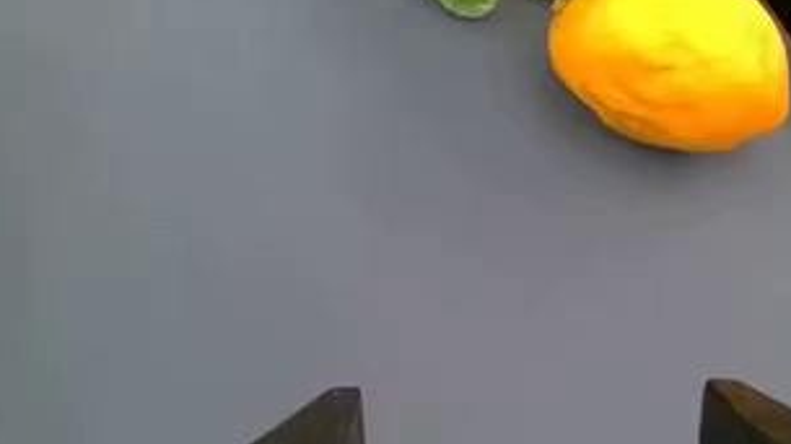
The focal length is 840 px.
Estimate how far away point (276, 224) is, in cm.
25.4
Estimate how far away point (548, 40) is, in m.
0.272
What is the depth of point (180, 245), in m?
0.246
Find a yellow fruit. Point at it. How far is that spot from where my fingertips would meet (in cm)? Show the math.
Where the fingertips would meet: at (522, 429), depth ≈ 10.9 cm
Yellow fruit: at (667, 50), depth ≈ 24.6 cm
Ahead = object depth − fingertip depth = 24.6 − 10.9 = 13.7 cm
Right of the fingertips ≈ 5.6 cm
Down from the fingertips ≈ -8.7 cm
Total distance = √(ahead² + right² + down²) = √(13.7² + 5.6² + (-8.7)²) = 17.2 cm
